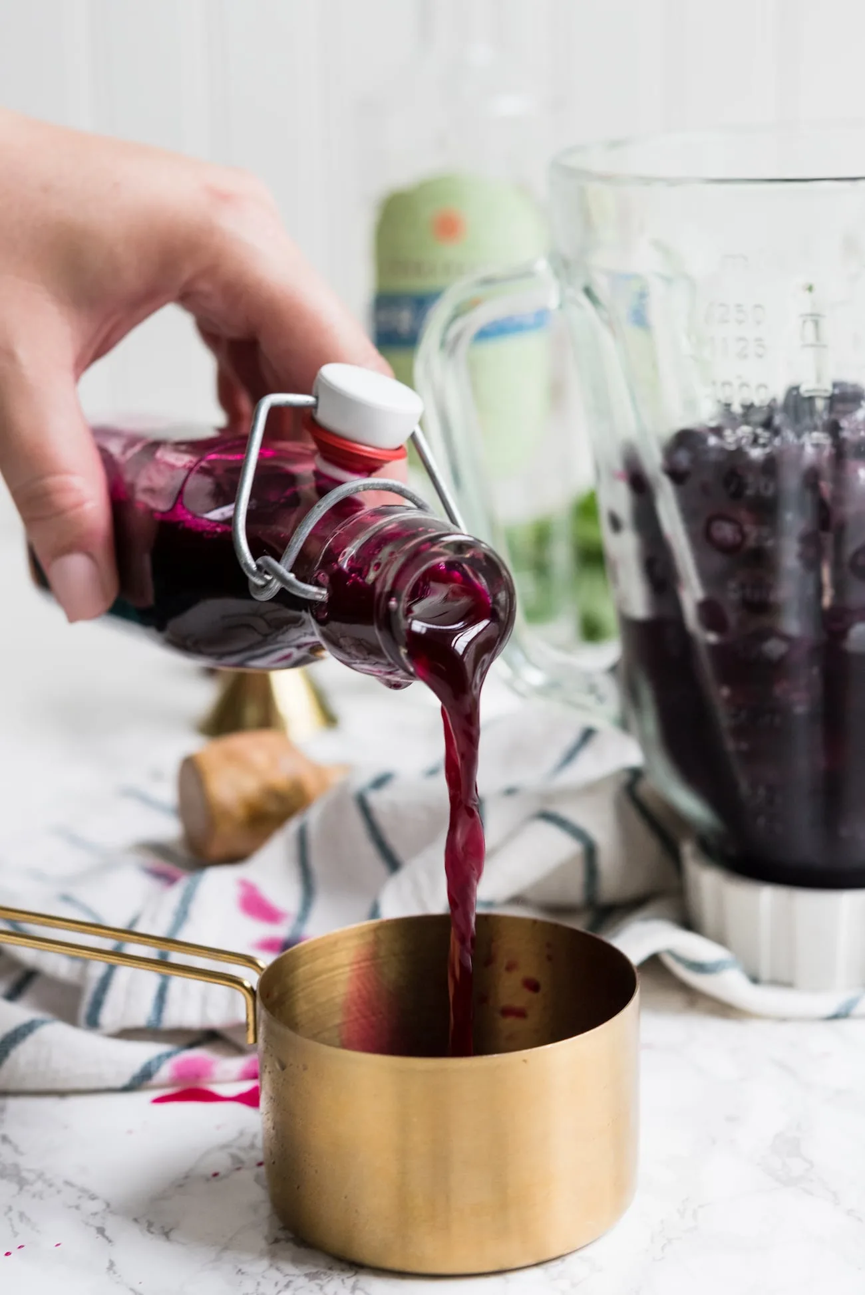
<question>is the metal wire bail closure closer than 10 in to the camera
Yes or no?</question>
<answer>no</answer>
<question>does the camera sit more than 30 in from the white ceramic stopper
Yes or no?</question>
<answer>no</answer>
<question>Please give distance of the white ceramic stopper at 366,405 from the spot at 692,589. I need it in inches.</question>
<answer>5</answer>
